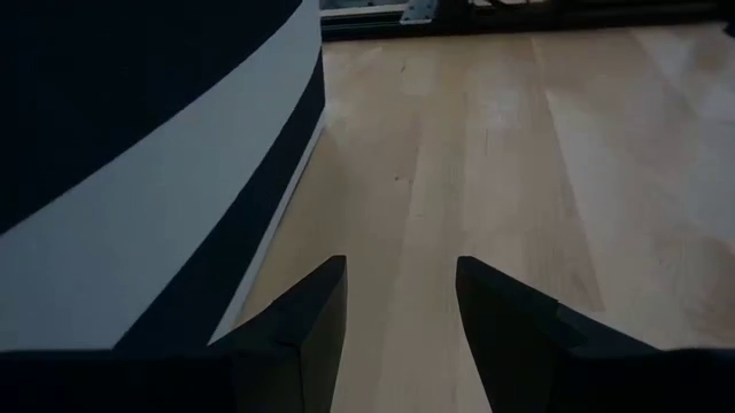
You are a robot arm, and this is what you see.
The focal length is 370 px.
Estimate depth: point (389, 130). Answer in m. Answer in JSON. -> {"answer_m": 0.391}
Which one is more in the foreground, point (482, 33) or point (519, 350)? Answer in JSON. -> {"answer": "point (519, 350)"}
Along the viewing direction, how far away is point (524, 341)? Answer in m. Answer in JSON. -> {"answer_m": 0.070}
What's the camera's distance to point (465, 340)? Answer in m. Answer in JSON. -> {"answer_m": 0.216}
Tell me how far into the scene point (496, 352) sits, measured from the camera. Answer in m. Answer in JSON. -> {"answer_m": 0.081}
need distance point (482, 33) to point (496, 352)
Answer in m. Answer in JSON. -> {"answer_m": 0.573}
depth from camera for point (580, 310)
Answer in m. Answer in JSON. -> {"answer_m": 0.220}
